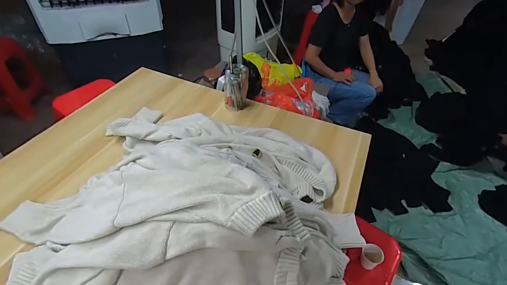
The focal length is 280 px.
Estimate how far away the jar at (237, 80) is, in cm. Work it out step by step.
Edges: (230, 57), (227, 108)
Actual span ≈ 19.0 cm
Span in the image = √((230 - 227)² + (108 - 57)²) = 51 px
Depth = focal length · actual span / span in the image = 280 · 19.0 / 51 = 104.3 cm
